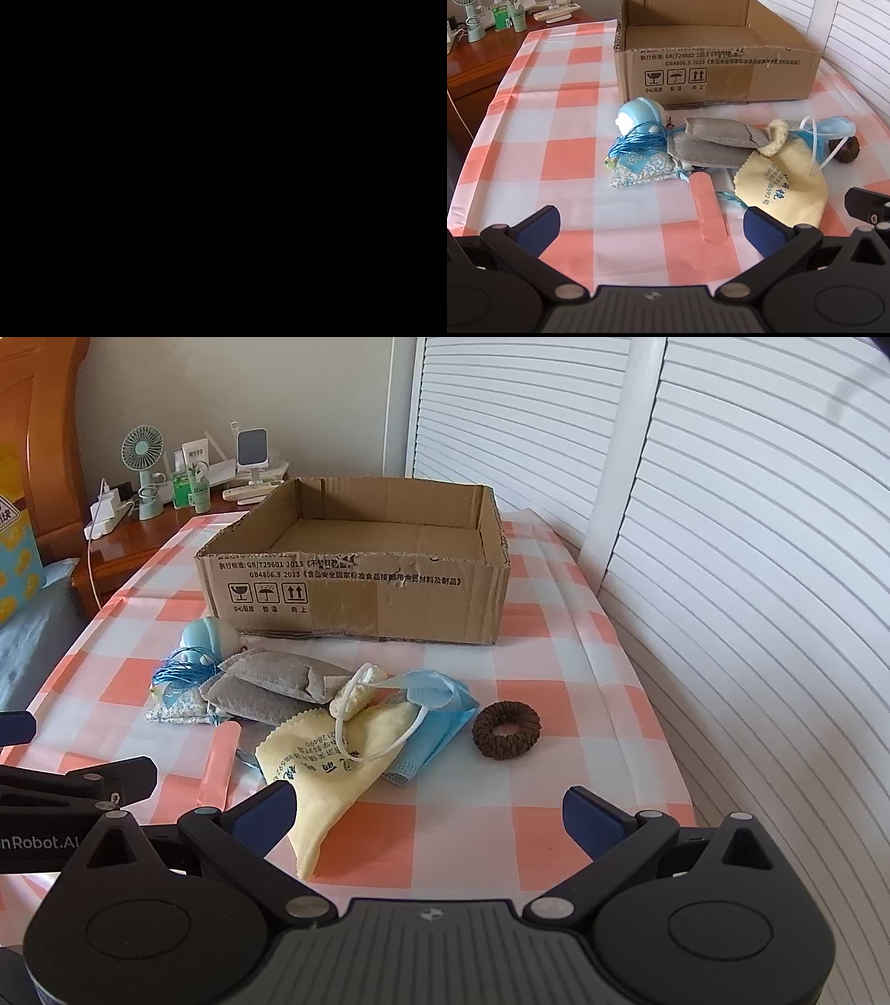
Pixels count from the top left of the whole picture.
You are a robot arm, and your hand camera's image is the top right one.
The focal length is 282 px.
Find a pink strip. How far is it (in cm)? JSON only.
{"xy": [708, 209], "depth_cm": 22.9}
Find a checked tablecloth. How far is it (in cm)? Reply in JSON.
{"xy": [564, 130], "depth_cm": 31.2}
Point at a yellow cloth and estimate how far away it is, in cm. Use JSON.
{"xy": [787, 190], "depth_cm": 21.0}
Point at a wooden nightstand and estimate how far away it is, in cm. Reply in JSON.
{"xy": [478, 54], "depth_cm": 59.8}
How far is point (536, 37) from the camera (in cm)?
50.2
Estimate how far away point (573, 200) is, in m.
0.245
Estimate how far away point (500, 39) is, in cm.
65.0
